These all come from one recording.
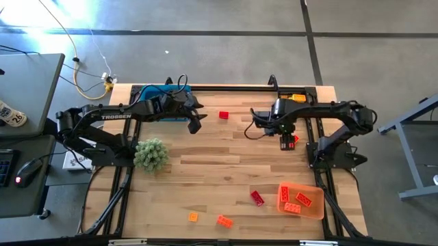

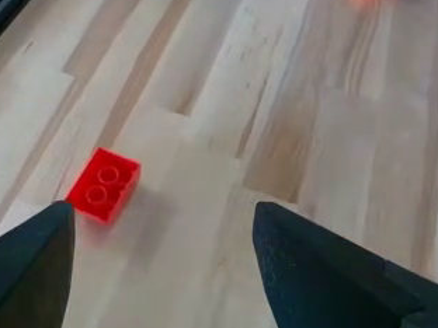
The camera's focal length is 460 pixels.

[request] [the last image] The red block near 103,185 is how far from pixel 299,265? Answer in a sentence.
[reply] The distance of pixel 299,265 from the red block near 103,185 is about 213 mm.
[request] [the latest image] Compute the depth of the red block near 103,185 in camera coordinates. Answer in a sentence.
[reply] The distance between the camera and the red block near 103,185 comes out to 285 mm.
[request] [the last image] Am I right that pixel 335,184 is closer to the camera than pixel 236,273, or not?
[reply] no
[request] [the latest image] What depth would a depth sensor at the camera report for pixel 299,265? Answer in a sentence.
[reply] Seen from the camera, pixel 299,265 lies at a depth of 91 mm.
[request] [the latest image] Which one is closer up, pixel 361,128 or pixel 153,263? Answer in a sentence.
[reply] Between pixel 361,128 and pixel 153,263, the lens is nearest to pixel 153,263.
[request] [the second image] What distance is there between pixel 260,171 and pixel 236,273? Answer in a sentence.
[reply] Measured point to point, pixel 260,171 and pixel 236,273 are 78 mm apart.
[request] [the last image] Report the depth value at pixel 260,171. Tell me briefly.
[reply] The distance between the lens and pixel 260,171 is 332 mm.
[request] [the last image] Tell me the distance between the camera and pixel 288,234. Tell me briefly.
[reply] The distance from the camera to pixel 288,234 is 95 mm.
